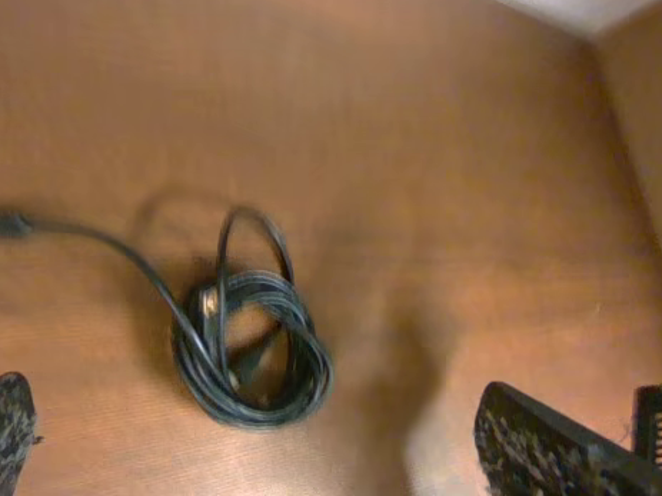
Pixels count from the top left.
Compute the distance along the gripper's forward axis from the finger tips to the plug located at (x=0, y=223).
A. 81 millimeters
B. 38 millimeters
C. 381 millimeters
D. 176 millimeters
D
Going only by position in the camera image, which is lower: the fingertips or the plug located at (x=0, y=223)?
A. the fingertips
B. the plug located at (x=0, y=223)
A
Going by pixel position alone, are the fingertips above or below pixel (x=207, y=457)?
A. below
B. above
B
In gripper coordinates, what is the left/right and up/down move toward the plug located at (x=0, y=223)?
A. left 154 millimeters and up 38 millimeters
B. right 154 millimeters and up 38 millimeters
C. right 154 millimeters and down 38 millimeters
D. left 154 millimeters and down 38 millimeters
D
